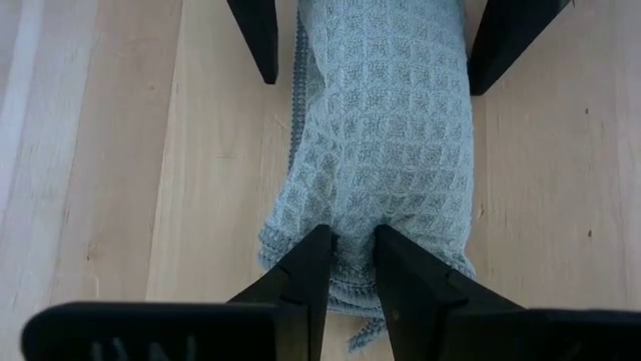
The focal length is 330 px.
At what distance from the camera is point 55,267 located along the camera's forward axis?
14.5 cm

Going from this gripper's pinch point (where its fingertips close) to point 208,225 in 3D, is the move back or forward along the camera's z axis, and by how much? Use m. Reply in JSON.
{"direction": "forward", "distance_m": 0.028}

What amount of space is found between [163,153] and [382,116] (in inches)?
4.03

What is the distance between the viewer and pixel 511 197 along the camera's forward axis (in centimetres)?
12.1

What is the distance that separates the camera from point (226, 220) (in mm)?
136

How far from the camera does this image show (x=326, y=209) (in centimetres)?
10.1

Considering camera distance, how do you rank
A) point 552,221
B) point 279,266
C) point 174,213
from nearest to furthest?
1. point 279,266
2. point 552,221
3. point 174,213

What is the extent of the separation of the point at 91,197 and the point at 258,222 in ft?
0.267

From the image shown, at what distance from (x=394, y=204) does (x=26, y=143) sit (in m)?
0.179

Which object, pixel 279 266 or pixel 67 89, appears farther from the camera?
pixel 67 89

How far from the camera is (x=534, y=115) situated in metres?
0.124

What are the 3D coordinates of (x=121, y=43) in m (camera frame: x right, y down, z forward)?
(-0.099, -0.069, 0.158)

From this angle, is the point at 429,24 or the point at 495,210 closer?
the point at 429,24

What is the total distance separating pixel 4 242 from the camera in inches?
5.93

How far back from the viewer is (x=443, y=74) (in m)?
0.099

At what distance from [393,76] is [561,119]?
7.6cm

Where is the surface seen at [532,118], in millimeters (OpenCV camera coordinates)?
(81, -25, 124)

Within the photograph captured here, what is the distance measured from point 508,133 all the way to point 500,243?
4.2 cm

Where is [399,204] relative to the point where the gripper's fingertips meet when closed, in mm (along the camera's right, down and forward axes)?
(13, -13, -12)

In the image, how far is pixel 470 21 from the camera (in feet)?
0.428

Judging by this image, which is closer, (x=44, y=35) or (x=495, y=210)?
(x=495, y=210)

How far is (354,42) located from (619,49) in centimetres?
10.8

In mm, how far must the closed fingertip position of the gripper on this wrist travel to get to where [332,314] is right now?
35

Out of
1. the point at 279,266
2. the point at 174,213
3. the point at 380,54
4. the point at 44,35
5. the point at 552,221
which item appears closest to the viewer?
the point at 279,266

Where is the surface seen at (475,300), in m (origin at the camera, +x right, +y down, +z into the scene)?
(0.028, 0.021, 0.058)

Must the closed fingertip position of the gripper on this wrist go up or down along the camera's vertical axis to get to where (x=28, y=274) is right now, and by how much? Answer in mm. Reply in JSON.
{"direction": "down", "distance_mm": 22}

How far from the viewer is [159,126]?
148 millimetres
